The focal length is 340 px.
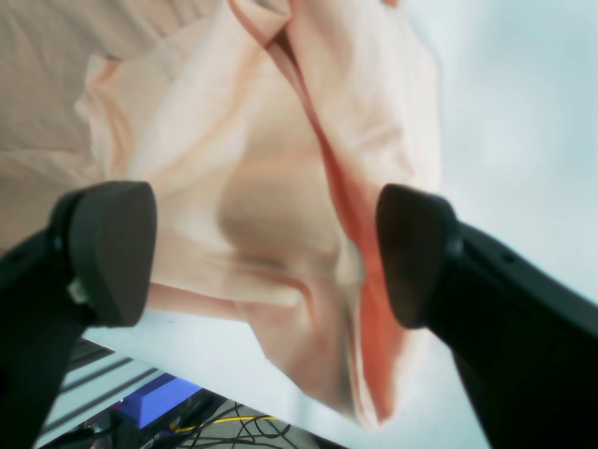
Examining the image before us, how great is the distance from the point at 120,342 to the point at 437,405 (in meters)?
0.21

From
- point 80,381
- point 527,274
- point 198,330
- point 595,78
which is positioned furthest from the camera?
point 80,381

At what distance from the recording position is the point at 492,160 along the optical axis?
0.16 metres

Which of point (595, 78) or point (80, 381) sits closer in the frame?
point (595, 78)

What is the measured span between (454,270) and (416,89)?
121 mm

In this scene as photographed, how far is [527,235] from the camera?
6.08 inches

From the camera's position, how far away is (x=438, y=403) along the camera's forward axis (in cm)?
16.6

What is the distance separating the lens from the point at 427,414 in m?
0.17

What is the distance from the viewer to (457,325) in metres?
0.07

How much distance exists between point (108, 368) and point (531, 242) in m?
0.37

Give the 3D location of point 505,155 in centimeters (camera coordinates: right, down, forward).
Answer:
(8.8, -3.0, 15.7)

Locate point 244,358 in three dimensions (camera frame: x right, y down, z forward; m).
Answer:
(-0.033, 0.080, 0.202)

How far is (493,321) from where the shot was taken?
0.214 feet

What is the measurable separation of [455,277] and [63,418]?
36.3 cm

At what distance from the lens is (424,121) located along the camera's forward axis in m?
0.16

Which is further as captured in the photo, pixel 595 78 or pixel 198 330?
pixel 198 330

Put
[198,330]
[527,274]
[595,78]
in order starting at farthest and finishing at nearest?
[198,330] → [595,78] → [527,274]

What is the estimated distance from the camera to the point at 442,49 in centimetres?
16.5

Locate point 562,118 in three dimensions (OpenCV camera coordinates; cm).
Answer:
(10.7, -4.3, 15.0)

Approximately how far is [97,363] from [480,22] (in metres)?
0.39

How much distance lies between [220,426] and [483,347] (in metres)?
0.94

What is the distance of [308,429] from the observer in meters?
0.19

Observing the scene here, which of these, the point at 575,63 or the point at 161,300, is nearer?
the point at 575,63
